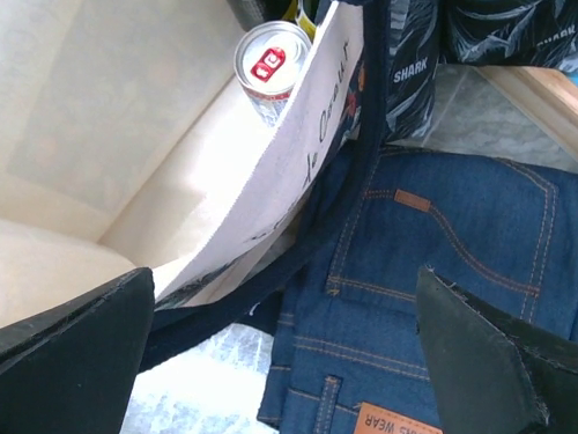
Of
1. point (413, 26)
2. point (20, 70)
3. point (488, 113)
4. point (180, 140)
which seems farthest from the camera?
point (180, 140)

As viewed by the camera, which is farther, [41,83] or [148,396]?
[148,396]

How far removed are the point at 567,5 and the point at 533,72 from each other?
5.0cm

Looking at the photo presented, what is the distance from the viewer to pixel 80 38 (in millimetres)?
311

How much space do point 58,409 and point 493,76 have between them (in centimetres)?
40.6

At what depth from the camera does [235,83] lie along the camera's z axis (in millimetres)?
441

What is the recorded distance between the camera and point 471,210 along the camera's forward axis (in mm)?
353

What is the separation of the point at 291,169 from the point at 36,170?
0.710 feet

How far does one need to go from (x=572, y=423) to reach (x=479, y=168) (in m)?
0.323

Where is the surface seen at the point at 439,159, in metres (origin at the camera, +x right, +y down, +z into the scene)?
(0.122, -0.047, 0.366)

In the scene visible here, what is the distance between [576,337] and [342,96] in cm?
25.7

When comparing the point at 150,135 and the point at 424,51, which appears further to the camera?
the point at 150,135

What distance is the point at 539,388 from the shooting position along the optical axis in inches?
2.79

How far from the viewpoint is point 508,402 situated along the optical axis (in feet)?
0.268

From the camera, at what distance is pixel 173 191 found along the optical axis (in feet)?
1.413

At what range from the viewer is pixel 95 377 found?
4.24 inches

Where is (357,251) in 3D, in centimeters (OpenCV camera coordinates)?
(5.4, 2.7, 35.7)

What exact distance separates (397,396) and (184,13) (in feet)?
1.125

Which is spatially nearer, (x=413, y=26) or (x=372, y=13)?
(x=372, y=13)

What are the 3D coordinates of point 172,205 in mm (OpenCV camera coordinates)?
(-109, -11, 428)

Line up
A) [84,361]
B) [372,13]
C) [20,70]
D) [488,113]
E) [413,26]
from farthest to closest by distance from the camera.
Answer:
[488,113] → [20,70] → [413,26] → [372,13] → [84,361]

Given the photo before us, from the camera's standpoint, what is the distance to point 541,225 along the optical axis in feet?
1.113

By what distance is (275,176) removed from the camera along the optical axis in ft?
0.601
